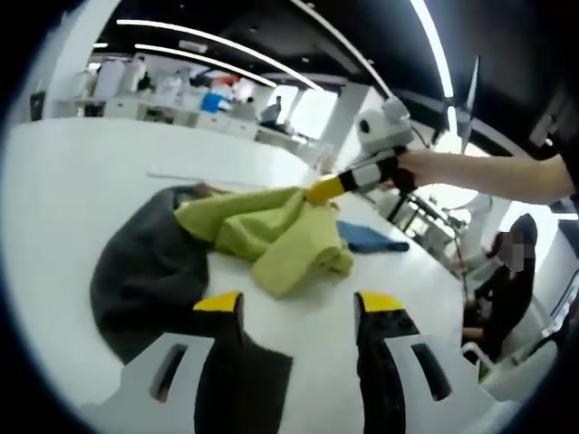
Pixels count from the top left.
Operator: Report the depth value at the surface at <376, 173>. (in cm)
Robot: It's roughly 21.6 centimetres from the lens.
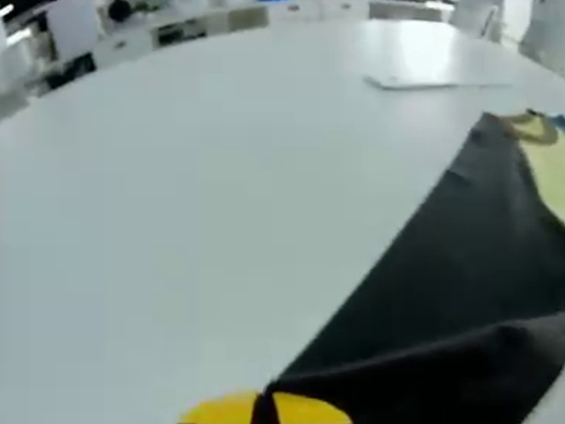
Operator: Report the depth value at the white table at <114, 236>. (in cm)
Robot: It's roughly 19.7 centimetres from the lens.
